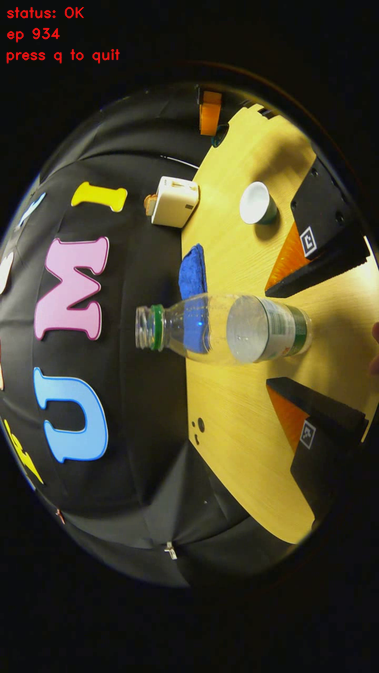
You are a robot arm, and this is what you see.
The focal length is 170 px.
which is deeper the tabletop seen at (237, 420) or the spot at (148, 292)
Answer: The spot at (148, 292)
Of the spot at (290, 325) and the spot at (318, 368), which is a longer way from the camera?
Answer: The spot at (318, 368)
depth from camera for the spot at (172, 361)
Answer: 55.0 centimeters
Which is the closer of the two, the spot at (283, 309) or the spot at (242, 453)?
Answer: The spot at (283, 309)
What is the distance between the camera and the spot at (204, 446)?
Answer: 48.7 centimeters
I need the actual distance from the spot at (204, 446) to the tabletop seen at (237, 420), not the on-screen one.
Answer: 25.6 centimeters
